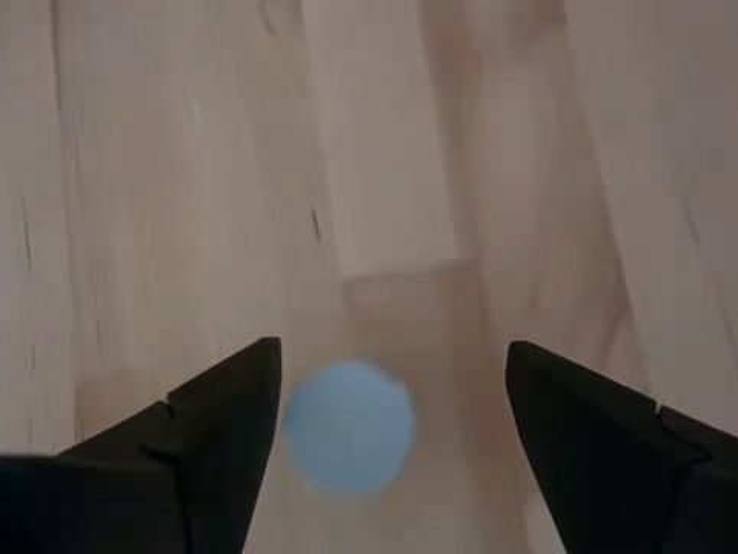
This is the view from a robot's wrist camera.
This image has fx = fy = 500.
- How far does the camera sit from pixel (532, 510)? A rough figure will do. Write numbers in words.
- Fifteen centimetres.
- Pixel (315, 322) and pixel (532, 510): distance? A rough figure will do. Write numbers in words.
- Nine centimetres.
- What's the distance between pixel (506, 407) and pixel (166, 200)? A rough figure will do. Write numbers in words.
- Thirteen centimetres.
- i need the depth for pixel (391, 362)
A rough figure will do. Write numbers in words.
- Sixteen centimetres.
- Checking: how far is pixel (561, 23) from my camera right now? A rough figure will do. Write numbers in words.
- Seventeen centimetres.
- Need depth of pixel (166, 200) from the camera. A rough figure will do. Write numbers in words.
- Seventeen centimetres.
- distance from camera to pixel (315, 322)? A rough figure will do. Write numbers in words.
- Sixteen centimetres.
